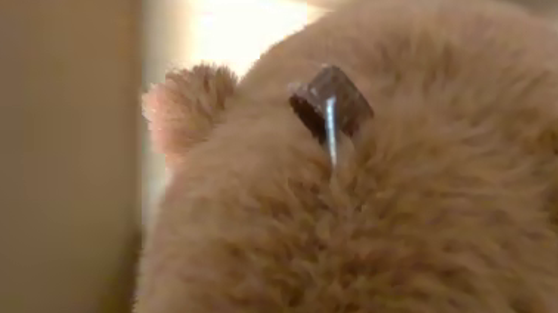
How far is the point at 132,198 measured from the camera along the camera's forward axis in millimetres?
217

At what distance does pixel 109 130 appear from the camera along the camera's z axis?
200 millimetres

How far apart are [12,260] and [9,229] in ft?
0.035

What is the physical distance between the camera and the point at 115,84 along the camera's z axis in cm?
19.8

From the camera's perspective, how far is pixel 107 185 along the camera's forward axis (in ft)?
0.663

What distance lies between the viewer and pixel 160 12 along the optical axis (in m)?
0.205

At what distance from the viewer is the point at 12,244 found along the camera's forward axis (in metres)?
0.160

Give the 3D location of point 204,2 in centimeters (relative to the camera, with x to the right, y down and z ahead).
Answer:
(-2.9, -6.1, 20.0)

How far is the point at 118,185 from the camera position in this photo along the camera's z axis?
20.9 centimetres

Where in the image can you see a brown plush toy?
[369, 257]

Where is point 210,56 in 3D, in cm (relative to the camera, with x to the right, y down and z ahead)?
(-2.7, -4.1, 20.5)

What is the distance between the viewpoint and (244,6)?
0.197 meters
